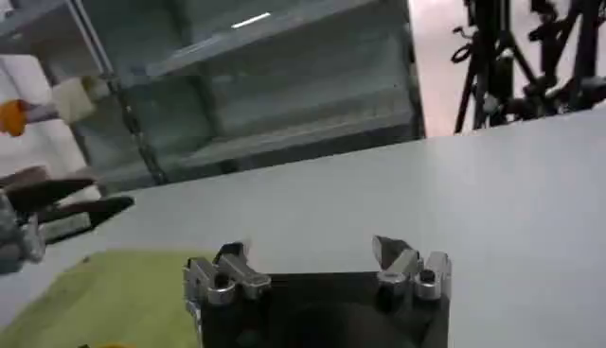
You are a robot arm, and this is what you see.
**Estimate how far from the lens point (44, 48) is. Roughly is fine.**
1645 millimeters

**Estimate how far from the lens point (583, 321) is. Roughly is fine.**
197 millimeters

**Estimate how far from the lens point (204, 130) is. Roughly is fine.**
1457 millimeters

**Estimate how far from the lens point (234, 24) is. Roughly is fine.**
1367 millimeters

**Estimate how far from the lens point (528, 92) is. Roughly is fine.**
942 millimeters

